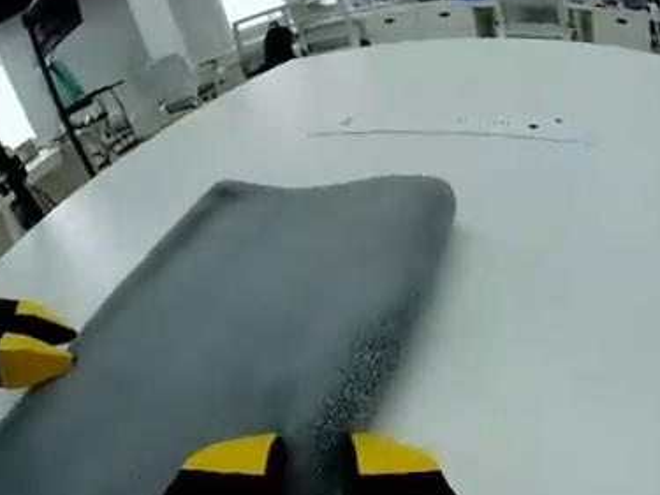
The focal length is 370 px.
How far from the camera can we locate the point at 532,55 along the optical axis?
0.526 metres

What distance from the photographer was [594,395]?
11.0 cm

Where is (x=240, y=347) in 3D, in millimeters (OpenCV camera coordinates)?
(-38, 42, 150)

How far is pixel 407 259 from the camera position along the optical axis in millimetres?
159

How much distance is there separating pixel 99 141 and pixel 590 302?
2.372m

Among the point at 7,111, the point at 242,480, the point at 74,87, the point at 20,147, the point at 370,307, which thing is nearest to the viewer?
the point at 242,480

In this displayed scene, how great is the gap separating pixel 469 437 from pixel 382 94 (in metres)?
0.445

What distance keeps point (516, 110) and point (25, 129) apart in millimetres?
4780

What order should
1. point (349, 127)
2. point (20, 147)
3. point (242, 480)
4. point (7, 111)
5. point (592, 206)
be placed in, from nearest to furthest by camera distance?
1. point (242, 480)
2. point (592, 206)
3. point (349, 127)
4. point (20, 147)
5. point (7, 111)

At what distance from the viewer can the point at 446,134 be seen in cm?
31.9

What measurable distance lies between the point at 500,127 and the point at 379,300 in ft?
0.822

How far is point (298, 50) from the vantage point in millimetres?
2412

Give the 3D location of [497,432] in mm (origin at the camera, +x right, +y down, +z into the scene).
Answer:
(62, 65, 113)

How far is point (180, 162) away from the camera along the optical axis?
1.516ft

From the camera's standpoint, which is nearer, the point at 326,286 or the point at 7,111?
the point at 326,286

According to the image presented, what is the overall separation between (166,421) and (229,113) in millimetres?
588

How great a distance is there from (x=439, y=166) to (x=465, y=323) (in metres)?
0.154

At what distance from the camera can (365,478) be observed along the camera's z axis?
79mm

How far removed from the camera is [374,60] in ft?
2.269

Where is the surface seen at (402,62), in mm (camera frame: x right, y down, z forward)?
(136, -339, 616)

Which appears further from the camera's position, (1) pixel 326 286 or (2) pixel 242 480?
(1) pixel 326 286

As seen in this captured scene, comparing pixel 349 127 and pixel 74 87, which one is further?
pixel 74 87

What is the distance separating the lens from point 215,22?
149.02 inches
